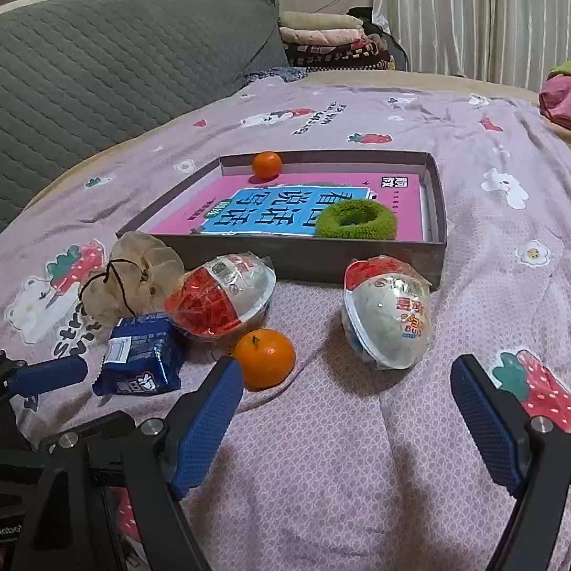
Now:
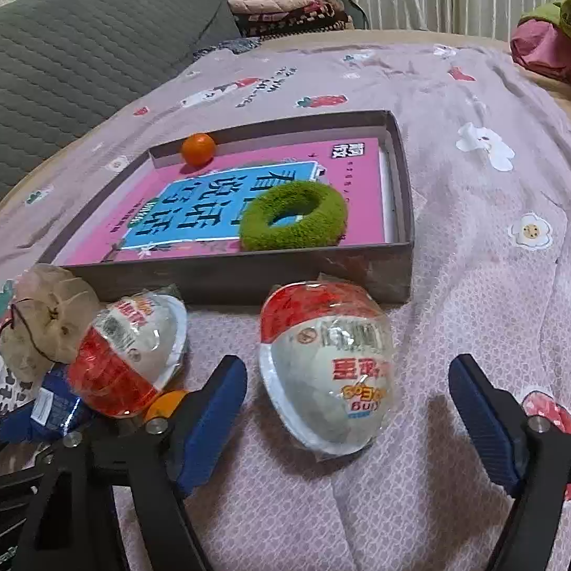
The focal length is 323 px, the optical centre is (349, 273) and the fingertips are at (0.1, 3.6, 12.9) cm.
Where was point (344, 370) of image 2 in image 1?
[403, 304]
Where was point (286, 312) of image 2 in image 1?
[365, 271]
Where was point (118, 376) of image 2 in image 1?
[216, 300]
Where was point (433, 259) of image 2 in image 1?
[457, 261]
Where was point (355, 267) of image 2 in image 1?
[405, 256]
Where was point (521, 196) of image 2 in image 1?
[529, 228]
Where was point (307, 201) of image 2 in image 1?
[366, 214]
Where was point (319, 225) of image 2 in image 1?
[379, 228]
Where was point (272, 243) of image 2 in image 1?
[346, 235]
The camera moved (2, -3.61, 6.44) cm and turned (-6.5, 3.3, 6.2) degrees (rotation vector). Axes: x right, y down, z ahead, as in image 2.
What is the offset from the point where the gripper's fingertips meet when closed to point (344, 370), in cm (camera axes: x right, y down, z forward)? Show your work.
Same point in image 1: (403, 304)
Lens distortion: small
With the camera's turn undone = (403, 304) rotated by (6.5, -3.3, -6.2) degrees = (385, 262)
Parallax in y = 262 - 370 = -108 px
Pixels from centre = 262 - 273 = -11 px
Depth = (focal length * move down - pixels from centre * move ahead) / parallax = (323 * (-3.61) - (-11) * 6.44) / (-108) = (-1166.03 - (-70.84)) / (-108) = -1095.19 / (-108) = 10.1 cm
Right of the camera = (x - centre x) * depth / focal length = (344 - 349) * 10.1 / 323 = -0.2 cm
Down from the camera = (y - centre y) * depth / focal length = (370 - 273) * 10.1 / 323 = 3.0 cm
From the fingertips = (right, down, depth) - fingertips = (-0.2, 3.0, 10.1) - (0.1, 3.6, 12.9) = (-0.3, -0.6, -2.8) cm
If I closed now, would that point be between the fingertips? maybe
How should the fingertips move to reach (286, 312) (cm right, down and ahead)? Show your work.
Same point in image 1: (365, 271)
Lens distortion: small
With the camera's turn undone = (365, 271) rotated by (6.5, -3.3, -6.2) degrees = (344, 234)
Parallax in y = 234 - 312 = -78 px
Pixels from centre = 234 - 273 = -39 px
Depth = (focal length * move down - pixels from centre * move ahead) / parallax = (323 * (-3.61) - (-39) * 6.44) / (-78) = (-1166.03 - (-251.16)) / (-78) = -914.87 / (-78) = 11.7 cm
Right of the camera = (x - centre x) * depth / focal length = (286 - 349) * 11.7 / 323 = -2.3 cm
Down from the camera = (y - centre y) * depth / focal length = (312 - 273) * 11.7 / 323 = 1.4 cm
From the fingertips = (right, down, depth) - fingertips = (-2.3, 1.4, 11.7) - (0.1, 3.6, 12.9) = (-2.4, -2.2, -1.2) cm
If I closed now, would that point be between the fingertips? no
